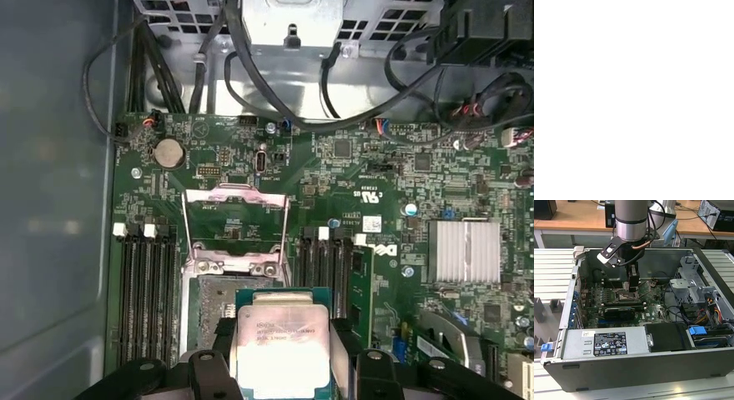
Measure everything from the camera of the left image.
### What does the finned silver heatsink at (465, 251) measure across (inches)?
about 1.8 in

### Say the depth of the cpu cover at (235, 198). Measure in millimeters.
about 235 mm

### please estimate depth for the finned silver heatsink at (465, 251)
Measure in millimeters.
about 221 mm

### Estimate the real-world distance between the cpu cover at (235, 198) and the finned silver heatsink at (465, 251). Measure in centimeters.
about 16.0 cm

